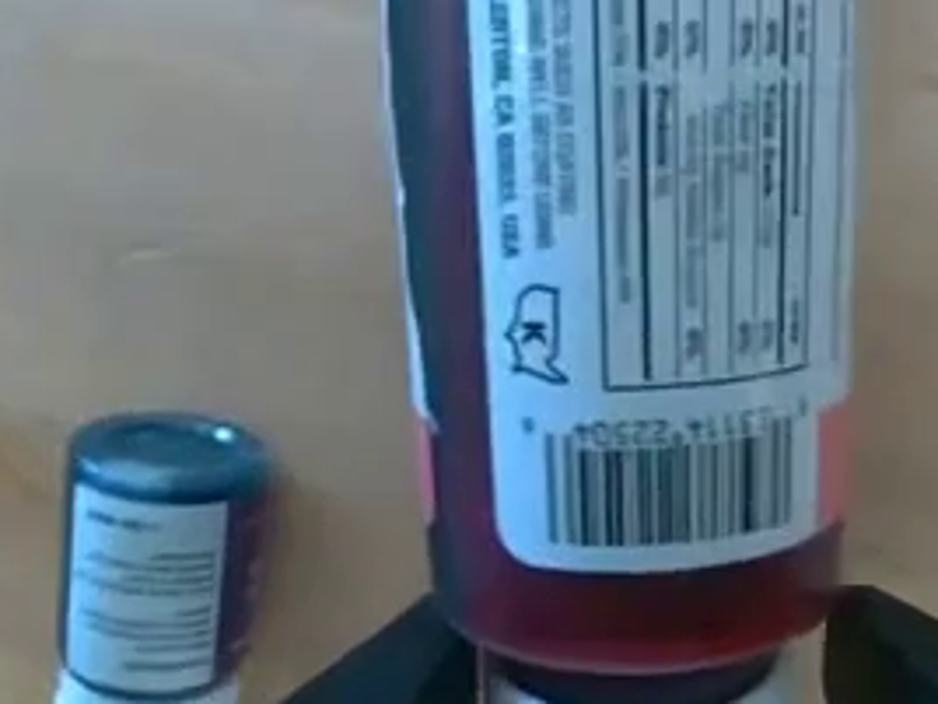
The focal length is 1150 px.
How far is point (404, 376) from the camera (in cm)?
11.4
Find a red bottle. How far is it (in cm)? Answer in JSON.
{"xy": [628, 250], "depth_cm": 7.5}
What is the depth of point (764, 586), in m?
0.084
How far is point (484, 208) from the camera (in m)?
0.076
